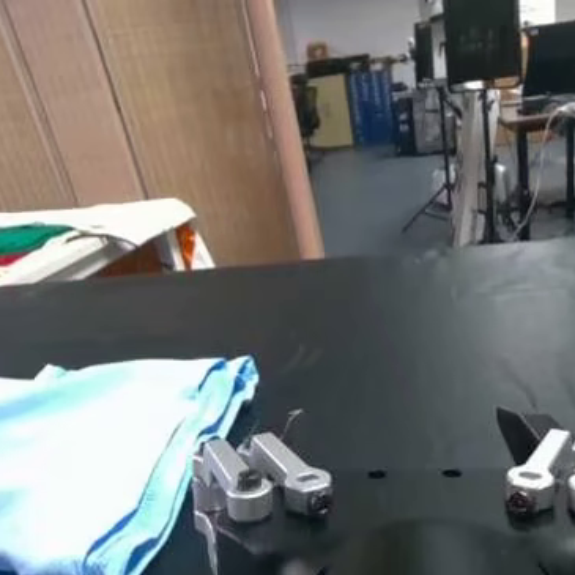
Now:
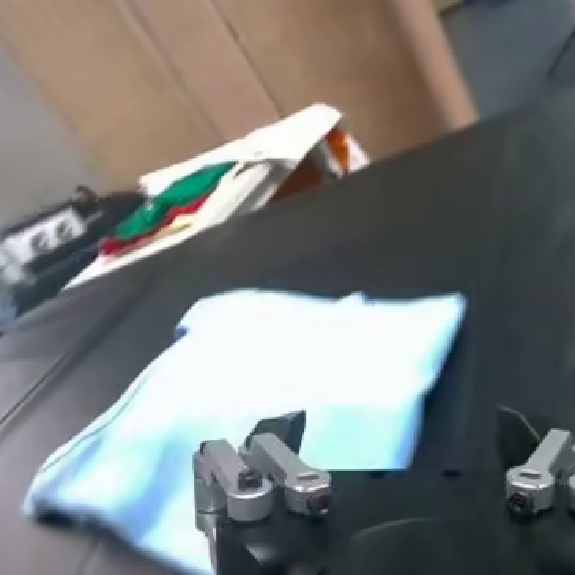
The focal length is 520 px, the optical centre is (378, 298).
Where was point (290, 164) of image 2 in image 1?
[128, 245]
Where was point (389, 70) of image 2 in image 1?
[259, 186]
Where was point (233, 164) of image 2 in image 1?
[68, 230]
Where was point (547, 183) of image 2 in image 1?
[304, 328]
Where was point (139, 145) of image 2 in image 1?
out of view
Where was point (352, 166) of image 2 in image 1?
[194, 264]
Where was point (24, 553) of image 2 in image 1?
out of view
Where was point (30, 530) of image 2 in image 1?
out of view
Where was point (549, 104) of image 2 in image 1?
[336, 267]
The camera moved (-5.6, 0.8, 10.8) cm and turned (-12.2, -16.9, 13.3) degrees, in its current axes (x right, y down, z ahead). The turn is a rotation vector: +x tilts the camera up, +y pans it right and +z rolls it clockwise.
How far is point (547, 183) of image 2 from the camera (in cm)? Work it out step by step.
In image 1: (304, 328)
Lens distortion: small
Corrected for the turn = (304, 328) rotated by (12.2, 16.9, -13.3) degrees = (454, 215)
Disparity in x = 454 - 547 = -93 px
Pixels from centre = 454 - 378 = 76 px
Depth = (focal length * move right - pixels from centre * move ahead) / disparity = (520 * (-5.6) - 76 * 10.8) / (-93) = (-2912 - 820.8) / (-93) = -3732.8 / (-93) = 40.1 cm
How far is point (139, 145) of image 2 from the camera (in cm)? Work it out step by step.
In image 1: out of view, so can't triangulate
Depth ~ 218.4 cm
